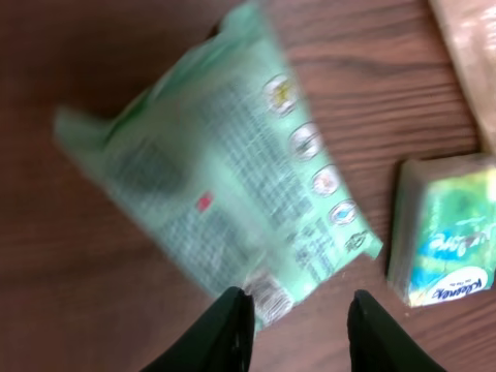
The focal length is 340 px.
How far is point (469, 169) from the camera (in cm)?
15.0
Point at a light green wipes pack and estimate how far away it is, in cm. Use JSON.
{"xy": [209, 161], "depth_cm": 11.5}
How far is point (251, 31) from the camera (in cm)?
11.2
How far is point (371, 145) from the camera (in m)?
0.16
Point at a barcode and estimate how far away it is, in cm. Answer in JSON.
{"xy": [273, 303], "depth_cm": 15.4}
